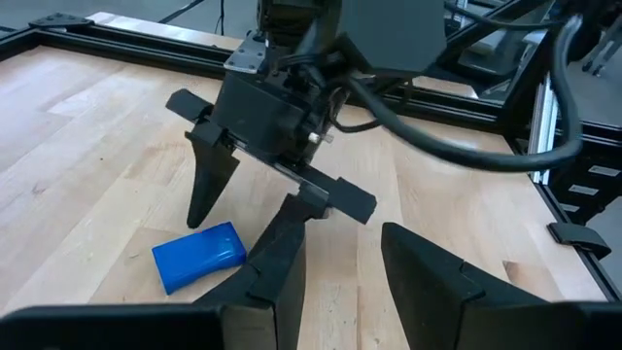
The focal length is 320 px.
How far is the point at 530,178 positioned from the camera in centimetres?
41.0

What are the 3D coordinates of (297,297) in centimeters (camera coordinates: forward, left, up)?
(8.6, 0.4, -3.3)

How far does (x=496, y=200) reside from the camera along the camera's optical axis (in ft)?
1.189

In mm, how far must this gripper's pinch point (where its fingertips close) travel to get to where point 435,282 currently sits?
45

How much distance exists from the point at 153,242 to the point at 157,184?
68 mm

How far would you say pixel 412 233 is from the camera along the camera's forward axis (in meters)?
0.094

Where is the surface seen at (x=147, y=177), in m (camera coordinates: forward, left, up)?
(0.303, 0.161, 0.001)

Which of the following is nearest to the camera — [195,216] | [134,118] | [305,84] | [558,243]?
[305,84]

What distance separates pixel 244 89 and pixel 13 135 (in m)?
0.297

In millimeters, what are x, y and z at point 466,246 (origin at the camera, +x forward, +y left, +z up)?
(303, -148, -66)

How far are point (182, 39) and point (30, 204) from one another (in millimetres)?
393

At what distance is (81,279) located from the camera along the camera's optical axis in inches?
8.72

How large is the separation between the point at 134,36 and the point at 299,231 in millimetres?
544

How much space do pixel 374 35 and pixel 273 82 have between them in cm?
7.0

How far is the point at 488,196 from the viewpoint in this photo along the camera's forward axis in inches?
14.42

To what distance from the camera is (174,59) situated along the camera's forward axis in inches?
18.21

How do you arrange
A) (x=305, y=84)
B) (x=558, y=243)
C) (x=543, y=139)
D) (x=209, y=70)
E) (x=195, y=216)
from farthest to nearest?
(x=209, y=70) > (x=543, y=139) > (x=558, y=243) > (x=195, y=216) > (x=305, y=84)

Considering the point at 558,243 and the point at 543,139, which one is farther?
the point at 543,139

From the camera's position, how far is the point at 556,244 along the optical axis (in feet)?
1.065

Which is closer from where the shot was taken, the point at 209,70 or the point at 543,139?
the point at 543,139

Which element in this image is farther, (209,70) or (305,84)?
(209,70)

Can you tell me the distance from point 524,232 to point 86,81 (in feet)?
1.837

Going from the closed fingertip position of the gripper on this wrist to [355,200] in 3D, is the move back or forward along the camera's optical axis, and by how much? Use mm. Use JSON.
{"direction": "forward", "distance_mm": 104}

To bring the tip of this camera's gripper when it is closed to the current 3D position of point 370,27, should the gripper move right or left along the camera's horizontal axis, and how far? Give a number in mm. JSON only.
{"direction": "right", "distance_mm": 20}

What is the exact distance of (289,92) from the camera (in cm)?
19.4

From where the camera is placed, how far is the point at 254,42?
532mm

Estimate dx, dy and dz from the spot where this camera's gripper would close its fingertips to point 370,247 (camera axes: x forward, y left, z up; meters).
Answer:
(0.175, -0.041, -0.043)
